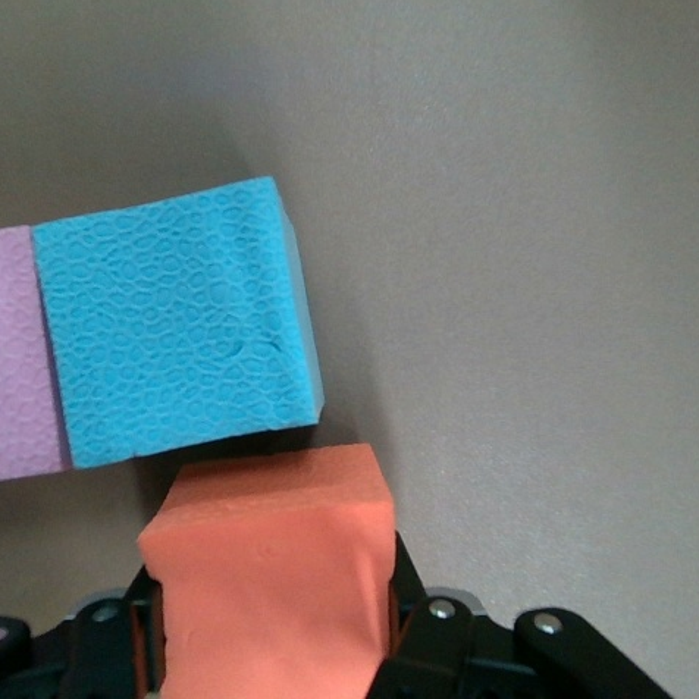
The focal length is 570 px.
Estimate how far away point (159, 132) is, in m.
0.195
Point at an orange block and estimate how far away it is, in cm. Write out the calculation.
Position in the image: (269, 551)
Endpoints: (149, 571), (391, 571)
Apparent span = 391 - 149 = 242 px
True span ≈ 5.5 cm
Depth = focal length × true span / apparent span = 570 × 5.5 / 242 = 13.0 cm
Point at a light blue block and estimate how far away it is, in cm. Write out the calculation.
Position in the image: (175, 301)
Endpoints: (155, 203), (201, 441)
Apparent span = √((201 - 155)² + (441 - 203)²) = 242 px
True span ≈ 5.7 cm
Depth = focal length × true span / apparent span = 570 × 5.7 / 242 = 13.4 cm
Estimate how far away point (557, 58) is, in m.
0.193
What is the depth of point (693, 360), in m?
0.191
